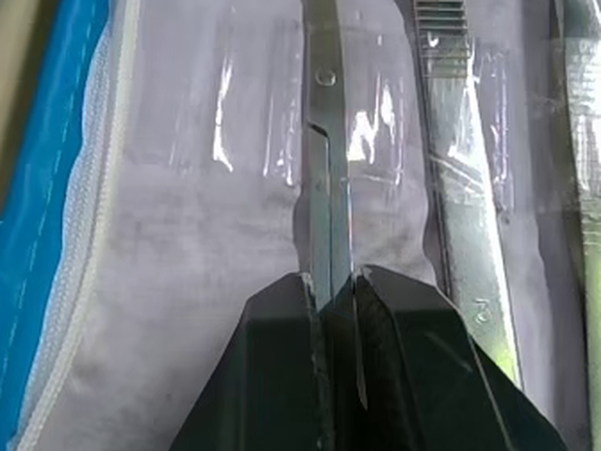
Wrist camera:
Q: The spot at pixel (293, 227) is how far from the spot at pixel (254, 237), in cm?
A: 0.6
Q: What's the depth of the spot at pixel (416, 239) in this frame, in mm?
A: 113
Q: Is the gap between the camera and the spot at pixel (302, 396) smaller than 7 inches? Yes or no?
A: Yes
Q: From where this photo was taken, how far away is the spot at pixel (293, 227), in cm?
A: 11.2
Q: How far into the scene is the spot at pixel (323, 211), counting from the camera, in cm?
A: 11.3
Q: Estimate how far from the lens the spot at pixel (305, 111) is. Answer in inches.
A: 4.7
